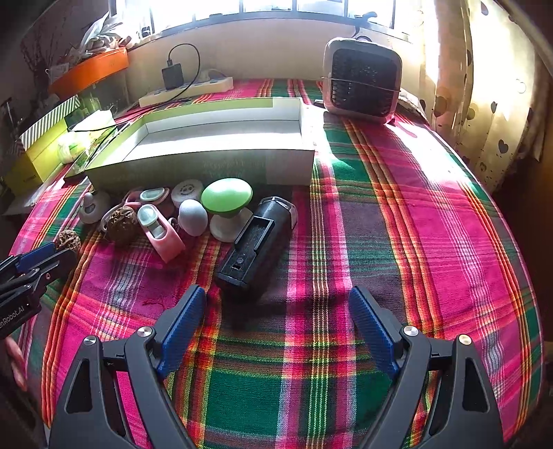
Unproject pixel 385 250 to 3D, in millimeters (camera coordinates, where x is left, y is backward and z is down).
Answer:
(-80, -138, 14)

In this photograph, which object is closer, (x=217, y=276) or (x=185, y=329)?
(x=185, y=329)

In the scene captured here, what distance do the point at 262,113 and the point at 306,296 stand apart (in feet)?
0.805

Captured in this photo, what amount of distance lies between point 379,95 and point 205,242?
30.1cm

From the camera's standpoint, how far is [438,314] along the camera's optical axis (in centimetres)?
10.4

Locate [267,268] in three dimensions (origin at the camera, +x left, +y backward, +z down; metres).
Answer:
(0.004, -0.116, 0.020)

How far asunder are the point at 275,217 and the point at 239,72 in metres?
0.571

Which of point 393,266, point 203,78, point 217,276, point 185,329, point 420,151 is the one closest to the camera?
point 185,329

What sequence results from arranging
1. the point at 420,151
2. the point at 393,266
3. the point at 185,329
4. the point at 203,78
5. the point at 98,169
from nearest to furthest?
the point at 185,329, the point at 393,266, the point at 98,169, the point at 420,151, the point at 203,78

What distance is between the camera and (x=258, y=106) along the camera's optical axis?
0.250 metres

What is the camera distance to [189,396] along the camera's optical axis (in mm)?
81

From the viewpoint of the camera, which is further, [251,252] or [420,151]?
[420,151]

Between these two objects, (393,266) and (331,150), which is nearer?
(393,266)

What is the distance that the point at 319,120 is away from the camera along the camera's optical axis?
274 mm

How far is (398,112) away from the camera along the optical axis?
1.150ft

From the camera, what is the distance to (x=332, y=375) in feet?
0.294

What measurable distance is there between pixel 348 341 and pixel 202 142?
25.2cm

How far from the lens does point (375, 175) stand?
193 millimetres

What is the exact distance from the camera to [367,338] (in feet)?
0.267

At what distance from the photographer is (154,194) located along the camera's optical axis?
14.6 centimetres

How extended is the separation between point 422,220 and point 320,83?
49.7 centimetres

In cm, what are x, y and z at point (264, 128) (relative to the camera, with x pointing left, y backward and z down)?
(1.3, -24.9, -13.2)

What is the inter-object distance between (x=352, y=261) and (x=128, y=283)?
15.8 cm
